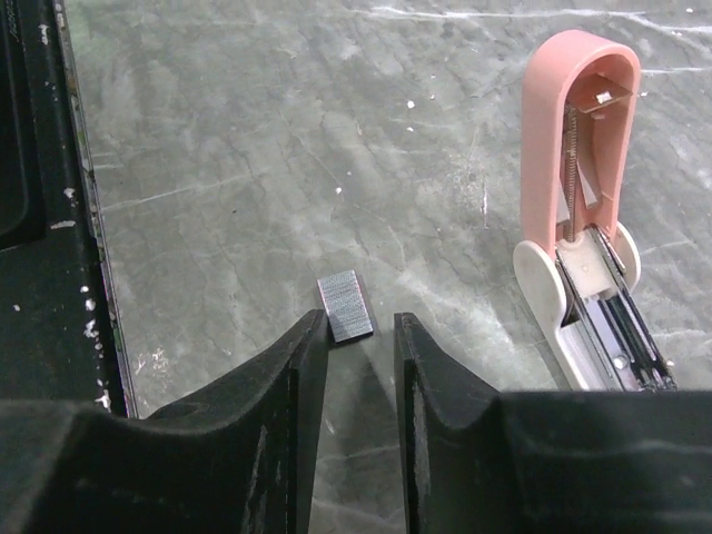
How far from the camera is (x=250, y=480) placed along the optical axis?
0.213 ft

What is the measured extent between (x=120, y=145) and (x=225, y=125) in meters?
0.039

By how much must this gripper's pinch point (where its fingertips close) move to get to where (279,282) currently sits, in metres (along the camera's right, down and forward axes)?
(-0.026, -0.013, 0.011)

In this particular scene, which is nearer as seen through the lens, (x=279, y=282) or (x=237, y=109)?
(x=279, y=282)

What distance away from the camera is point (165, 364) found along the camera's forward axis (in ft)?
0.504

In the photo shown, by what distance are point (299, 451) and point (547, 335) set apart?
0.282 feet

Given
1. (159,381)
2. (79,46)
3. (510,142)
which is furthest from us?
(79,46)

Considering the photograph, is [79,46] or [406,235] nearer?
[406,235]

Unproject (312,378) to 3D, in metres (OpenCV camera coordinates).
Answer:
(-0.011, 0.027, 0.119)

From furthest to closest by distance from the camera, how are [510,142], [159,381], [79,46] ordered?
[79,46] → [510,142] → [159,381]

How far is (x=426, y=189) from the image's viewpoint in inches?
6.67

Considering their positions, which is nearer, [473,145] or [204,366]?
[204,366]

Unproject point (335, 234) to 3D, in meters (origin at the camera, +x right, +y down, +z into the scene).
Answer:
(-0.007, -0.011, 0.165)

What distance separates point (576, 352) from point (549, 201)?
0.049m

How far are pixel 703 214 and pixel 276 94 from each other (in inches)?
6.33

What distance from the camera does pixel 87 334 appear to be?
0.514ft

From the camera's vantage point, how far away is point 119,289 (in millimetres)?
162

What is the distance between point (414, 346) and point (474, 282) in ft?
0.191

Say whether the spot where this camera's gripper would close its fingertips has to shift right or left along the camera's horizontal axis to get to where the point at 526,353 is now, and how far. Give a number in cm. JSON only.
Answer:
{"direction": "right", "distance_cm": 5.3}

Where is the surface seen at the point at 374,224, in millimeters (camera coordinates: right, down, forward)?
(6, -15, 166)

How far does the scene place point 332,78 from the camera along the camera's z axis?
0.186m

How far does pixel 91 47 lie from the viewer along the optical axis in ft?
0.640

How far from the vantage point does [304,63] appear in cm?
18.9

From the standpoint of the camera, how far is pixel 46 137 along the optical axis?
0.592 ft

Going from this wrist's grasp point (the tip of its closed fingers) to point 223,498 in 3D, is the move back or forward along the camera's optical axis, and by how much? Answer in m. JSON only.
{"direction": "back", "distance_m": 0.092}

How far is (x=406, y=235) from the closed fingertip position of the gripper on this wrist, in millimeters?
36

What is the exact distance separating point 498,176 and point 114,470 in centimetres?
15.6
